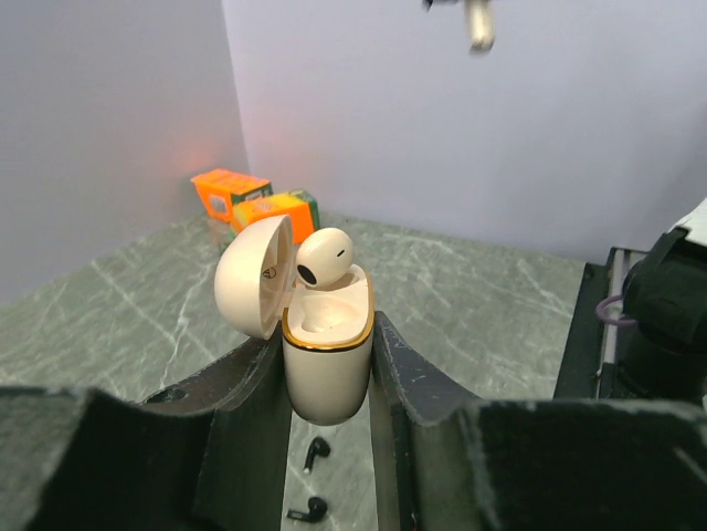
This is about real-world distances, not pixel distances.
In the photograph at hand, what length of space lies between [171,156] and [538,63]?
0.626 meters

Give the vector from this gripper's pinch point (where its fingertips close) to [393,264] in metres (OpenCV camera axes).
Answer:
(0.068, -0.023, 0.497)

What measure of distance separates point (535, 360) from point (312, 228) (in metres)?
0.403

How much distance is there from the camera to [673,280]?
0.334 m

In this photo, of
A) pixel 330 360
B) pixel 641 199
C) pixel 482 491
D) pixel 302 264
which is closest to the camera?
pixel 482 491

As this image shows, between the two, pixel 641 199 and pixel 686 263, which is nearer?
pixel 686 263

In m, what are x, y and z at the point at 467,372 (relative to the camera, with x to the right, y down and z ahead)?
(0.120, 0.108, 0.447)

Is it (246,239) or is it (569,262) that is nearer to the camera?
(246,239)

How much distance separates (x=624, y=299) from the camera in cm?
36.5

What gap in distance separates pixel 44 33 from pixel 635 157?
81.4 cm

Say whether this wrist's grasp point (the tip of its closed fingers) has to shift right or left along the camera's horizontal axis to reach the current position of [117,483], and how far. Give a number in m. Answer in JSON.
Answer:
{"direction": "left", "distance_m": 0.017}

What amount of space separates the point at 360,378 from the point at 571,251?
666 mm

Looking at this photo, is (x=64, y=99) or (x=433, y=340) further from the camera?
(x=64, y=99)

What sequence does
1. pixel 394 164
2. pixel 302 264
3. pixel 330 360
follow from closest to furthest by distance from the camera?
pixel 330 360, pixel 302 264, pixel 394 164

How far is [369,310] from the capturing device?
115 millimetres

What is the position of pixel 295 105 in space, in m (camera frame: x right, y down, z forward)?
(-0.106, -0.305, 0.810)

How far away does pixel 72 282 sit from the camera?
2.133 feet

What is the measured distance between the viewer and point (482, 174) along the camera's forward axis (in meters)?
0.691

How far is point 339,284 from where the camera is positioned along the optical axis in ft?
0.415

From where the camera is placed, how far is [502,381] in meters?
0.434

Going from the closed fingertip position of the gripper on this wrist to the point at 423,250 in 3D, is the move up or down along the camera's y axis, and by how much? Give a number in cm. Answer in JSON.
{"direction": "up", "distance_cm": 4.5}

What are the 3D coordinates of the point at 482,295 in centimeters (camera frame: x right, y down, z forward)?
(17.0, 3.6, 56.6)

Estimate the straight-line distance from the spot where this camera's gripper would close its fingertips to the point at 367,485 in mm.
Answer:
252

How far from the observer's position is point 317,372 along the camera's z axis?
0.101 m

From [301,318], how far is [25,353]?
1.827 feet

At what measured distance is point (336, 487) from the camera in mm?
346

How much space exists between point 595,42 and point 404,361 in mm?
611
